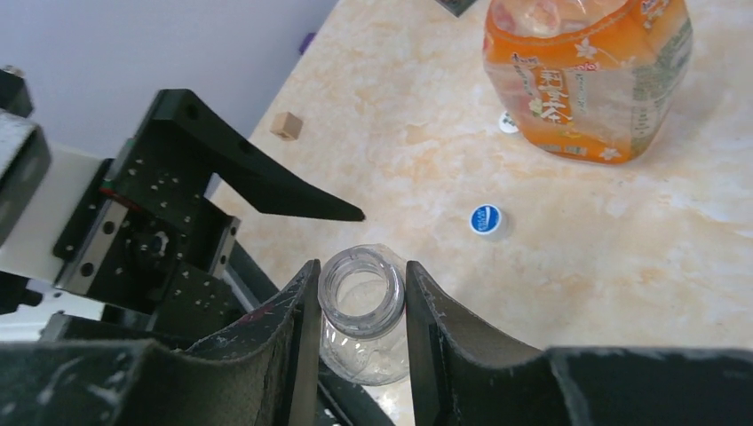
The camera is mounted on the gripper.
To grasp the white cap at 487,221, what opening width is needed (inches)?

1.3 inches

